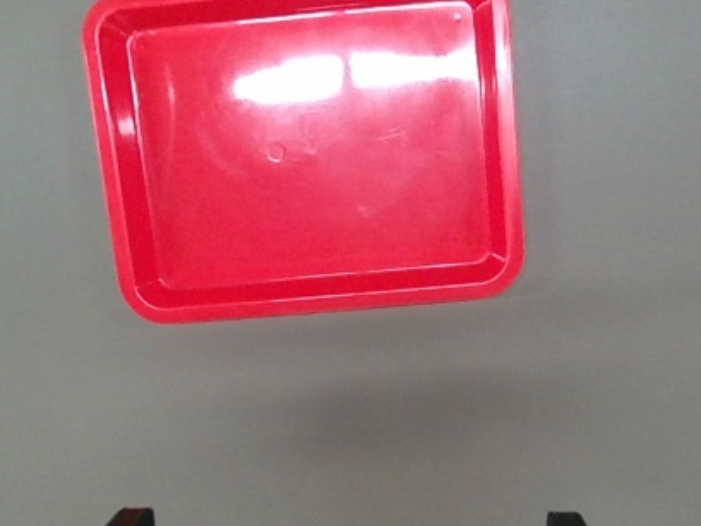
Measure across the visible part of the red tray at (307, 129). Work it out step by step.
True span ≈ 32.7 cm
Edge pixels: (102, 159), (512, 124)
Span in pixels = sqrt((512 - 102)^2 + (159 - 124)^2) = 411 px
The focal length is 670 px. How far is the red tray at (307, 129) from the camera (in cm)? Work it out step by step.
Depth = focal length * true span / span in pixels = 670 * 32.7 / 411 = 53.3 cm
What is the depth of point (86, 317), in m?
0.576
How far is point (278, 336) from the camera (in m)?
0.577
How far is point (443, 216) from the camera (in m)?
0.557
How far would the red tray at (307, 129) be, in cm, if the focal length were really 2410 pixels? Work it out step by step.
Depth = focal length * true span / span in pixels = 2410 * 32.7 / 411 = 191.7 cm
